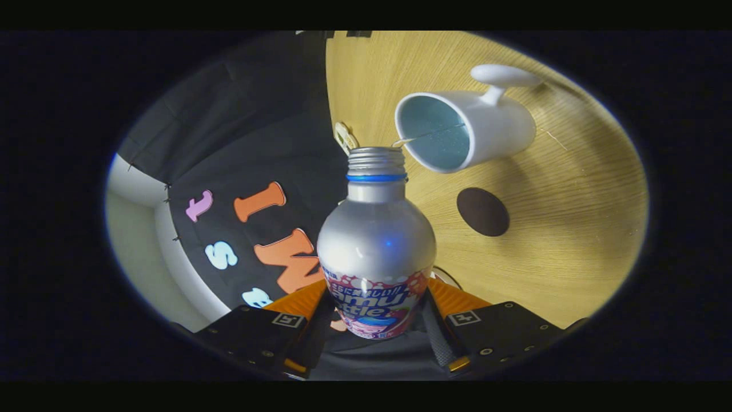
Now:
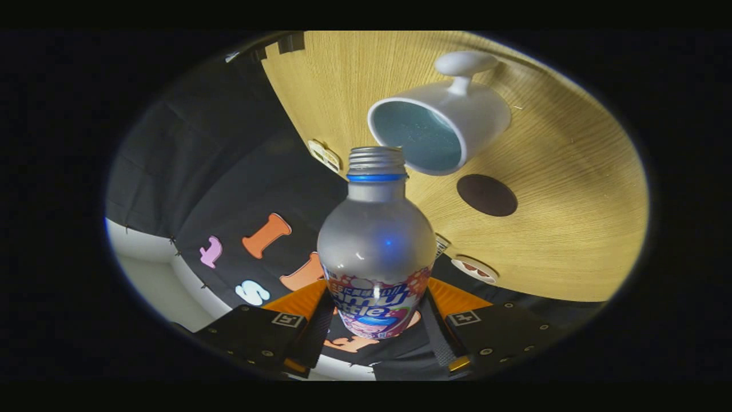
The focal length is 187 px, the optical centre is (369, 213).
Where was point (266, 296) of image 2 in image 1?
[233, 262]
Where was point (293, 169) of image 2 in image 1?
[309, 145]
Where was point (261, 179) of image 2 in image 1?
[276, 146]
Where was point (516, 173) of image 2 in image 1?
[519, 195]
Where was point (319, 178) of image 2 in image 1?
[331, 160]
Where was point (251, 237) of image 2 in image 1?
[244, 200]
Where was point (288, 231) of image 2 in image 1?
[282, 202]
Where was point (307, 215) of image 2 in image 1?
[306, 191]
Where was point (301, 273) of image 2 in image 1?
[278, 246]
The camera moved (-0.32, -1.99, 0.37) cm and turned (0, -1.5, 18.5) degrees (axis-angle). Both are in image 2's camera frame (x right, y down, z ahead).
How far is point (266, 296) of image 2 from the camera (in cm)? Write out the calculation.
Same point in image 1: (233, 262)
Lens distortion: too large to triangulate
Depth by eye ≈ 58.9 cm
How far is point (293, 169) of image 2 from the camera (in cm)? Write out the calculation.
Same point in image 1: (309, 145)
Lens distortion: too large to triangulate
Depth by eye ≈ 63.8 cm
